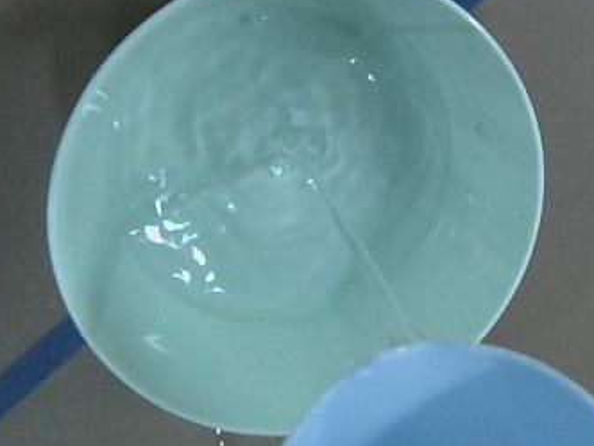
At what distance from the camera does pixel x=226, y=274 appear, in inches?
9.6 inches
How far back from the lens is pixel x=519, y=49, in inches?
9.5 inches
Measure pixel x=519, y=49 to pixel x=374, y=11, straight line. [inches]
2.4 inches
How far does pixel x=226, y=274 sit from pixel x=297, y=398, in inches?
1.6 inches
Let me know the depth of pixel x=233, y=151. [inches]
9.1 inches
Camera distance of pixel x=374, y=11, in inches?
8.0 inches
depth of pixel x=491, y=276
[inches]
8.7 inches
